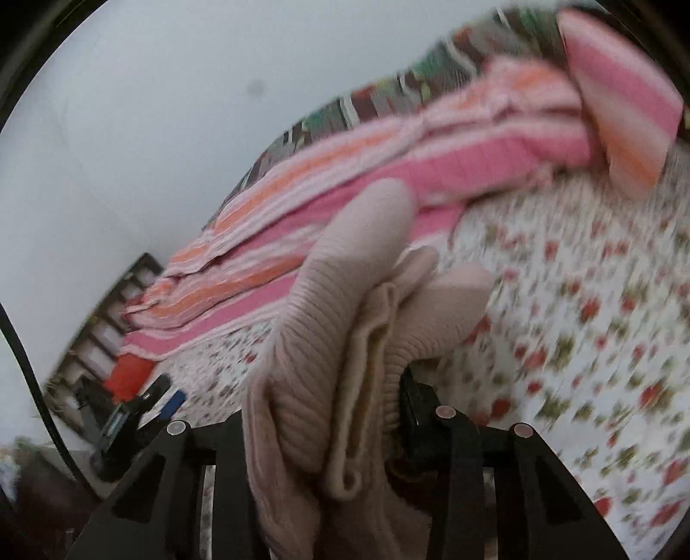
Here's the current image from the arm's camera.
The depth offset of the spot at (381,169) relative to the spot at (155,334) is -40.8 centimeters.
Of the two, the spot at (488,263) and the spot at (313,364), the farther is the spot at (488,263).
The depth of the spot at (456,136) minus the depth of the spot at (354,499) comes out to 27.3 centimeters.
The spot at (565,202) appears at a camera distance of 28.5 centimeters.
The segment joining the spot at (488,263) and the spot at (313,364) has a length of 29.1 centimeters.
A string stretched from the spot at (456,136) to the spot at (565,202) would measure 20.0 centimeters.
